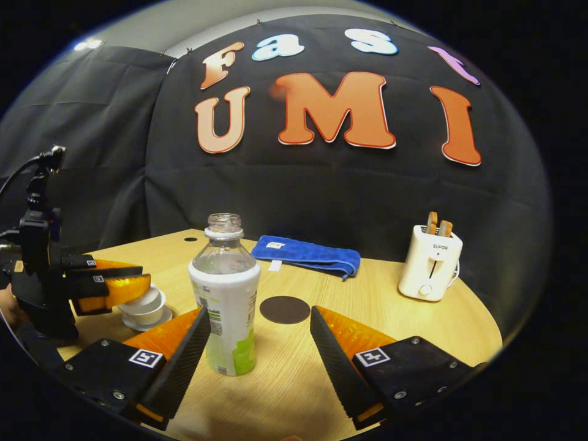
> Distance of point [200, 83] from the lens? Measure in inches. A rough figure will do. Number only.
23
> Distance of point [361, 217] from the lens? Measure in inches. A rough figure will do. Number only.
22
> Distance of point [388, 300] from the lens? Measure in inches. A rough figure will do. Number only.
14
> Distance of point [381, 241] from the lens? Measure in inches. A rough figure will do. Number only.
22
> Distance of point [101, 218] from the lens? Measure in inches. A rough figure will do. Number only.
24
